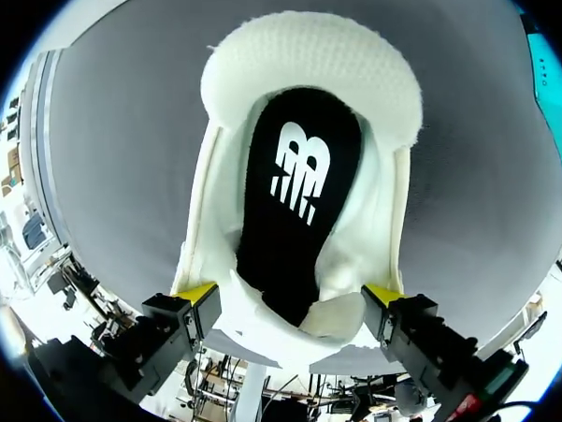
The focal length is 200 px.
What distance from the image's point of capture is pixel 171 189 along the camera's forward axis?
17.6 cm

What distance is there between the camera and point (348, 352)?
0.913 ft

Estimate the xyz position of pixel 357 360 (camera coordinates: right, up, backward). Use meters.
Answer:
(0.156, -0.313, -0.299)

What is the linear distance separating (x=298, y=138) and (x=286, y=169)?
0.062 feet

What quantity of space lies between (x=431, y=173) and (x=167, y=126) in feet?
0.760

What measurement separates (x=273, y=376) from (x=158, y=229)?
3.144m

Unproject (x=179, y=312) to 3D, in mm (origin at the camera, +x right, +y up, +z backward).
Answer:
(-40, -39, -61)

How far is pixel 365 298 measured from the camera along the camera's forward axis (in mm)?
95

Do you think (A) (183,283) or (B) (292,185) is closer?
(A) (183,283)

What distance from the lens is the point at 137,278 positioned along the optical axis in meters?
0.287

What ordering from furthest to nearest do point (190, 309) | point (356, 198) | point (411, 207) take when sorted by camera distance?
1. point (411, 207)
2. point (356, 198)
3. point (190, 309)

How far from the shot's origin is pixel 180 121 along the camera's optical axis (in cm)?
14.2

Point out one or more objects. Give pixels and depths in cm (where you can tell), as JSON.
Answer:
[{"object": "tongue", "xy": [286, 314]}, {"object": "black insole", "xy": [295, 200], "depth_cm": 11.7}, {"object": "shoe", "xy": [309, 64]}]

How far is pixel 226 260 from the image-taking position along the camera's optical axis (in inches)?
4.25

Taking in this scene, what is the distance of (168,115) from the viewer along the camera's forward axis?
14.0cm

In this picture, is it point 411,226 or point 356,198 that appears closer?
point 356,198

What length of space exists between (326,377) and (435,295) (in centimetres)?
310.6

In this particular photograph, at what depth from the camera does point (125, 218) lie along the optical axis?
8.42 inches
